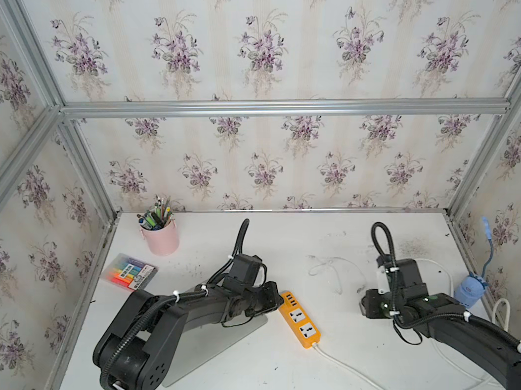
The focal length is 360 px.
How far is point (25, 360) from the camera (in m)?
0.838
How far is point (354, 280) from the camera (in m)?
1.050
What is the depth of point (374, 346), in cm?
91.5
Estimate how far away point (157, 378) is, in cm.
52.1
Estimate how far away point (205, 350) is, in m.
0.899
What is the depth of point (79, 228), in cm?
108.3
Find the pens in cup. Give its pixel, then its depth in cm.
(161, 215), 104.9 cm
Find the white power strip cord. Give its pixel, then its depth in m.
(319, 363), 0.897 m
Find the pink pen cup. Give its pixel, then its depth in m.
(164, 241), 1.043 m
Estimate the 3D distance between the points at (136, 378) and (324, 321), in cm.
56.3
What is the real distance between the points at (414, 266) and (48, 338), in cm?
89.9
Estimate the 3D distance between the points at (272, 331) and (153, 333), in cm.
47.5
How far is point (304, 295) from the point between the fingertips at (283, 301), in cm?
7.1
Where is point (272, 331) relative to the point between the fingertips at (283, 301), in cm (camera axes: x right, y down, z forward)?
-2.9, 7.4, -1.3
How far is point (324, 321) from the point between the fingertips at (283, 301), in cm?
11.9
